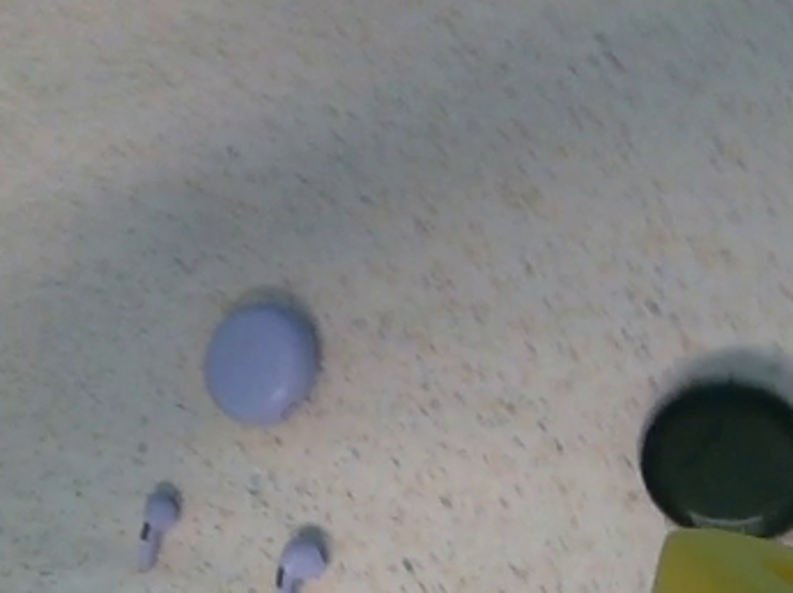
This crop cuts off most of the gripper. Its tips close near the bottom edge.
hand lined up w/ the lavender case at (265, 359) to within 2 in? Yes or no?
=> No.
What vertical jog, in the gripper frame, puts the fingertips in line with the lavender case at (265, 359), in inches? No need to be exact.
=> Down by 5 in.
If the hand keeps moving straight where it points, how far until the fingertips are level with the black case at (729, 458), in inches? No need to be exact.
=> 5 in.
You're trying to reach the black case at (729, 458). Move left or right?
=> Right.
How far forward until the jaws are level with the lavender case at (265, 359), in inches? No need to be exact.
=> 9 in.
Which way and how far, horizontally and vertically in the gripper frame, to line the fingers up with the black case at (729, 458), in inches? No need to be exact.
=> Right by 5 in; down by 4 in.
